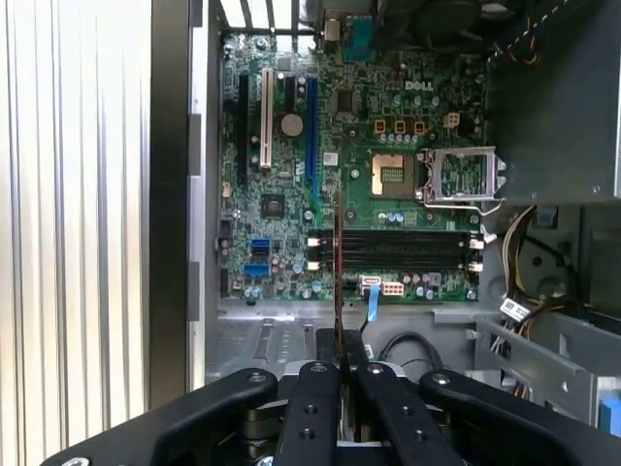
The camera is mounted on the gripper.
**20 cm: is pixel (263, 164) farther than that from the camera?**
Yes.

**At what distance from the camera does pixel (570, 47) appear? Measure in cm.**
That's 26.0 cm.

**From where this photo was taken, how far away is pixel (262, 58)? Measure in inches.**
Maybe 13.8 in.

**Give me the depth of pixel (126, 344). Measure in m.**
Around 0.368 m.

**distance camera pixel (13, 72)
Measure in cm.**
It's 35.2 cm away.

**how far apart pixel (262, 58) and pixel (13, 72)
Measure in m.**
I get 0.232 m.

